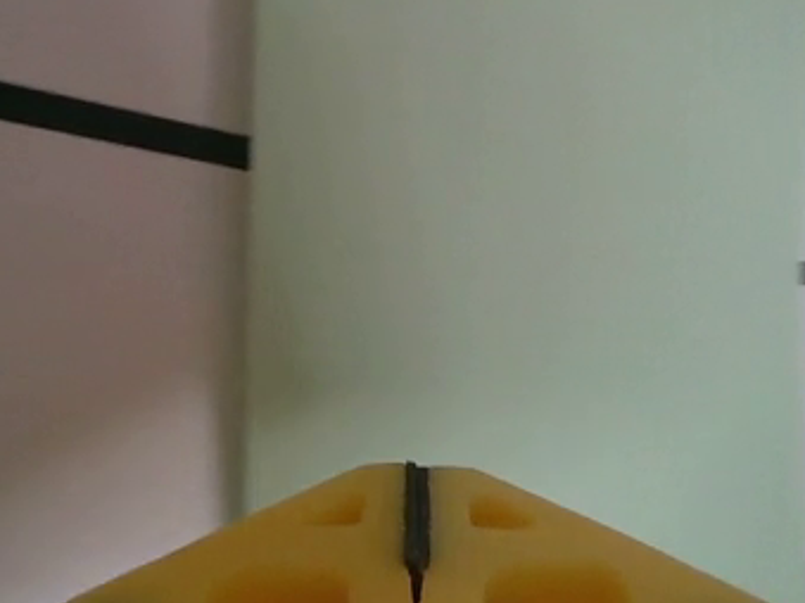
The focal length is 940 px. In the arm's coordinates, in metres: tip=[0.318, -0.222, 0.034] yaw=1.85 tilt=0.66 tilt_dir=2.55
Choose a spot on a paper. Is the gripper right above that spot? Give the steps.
Paper: at (528, 214)
Going straight down, the gripper lands at: (310, 438)
Error right in the image ≈ 0.032 m
Error up in the image ≈ 0.026 m
Image right, in the arm's axes = (cos(yaw), sin(yaw)) = (cos(1.85), sin(1.85)) = (-0.276, 0.961)
Image up, in the arm's axes = (-sin(yaw), cos(yaw)) = (-0.961, -0.276)
Move = error right × image right + error up × image up = 0.032 × (-0.276, 0.961) + 0.026 × (-0.961, -0.276) = (-0.034, 0.024) m
New position = tip + move = (0.318, -0.222) + (-0.034, 0.024) = (0.284, -0.198) m
Length of the move = √((-0.034)² + 0.024²) = 0.042 m
Lined up (within 0.02 m)? 0.042 ≥ 0.02, so no
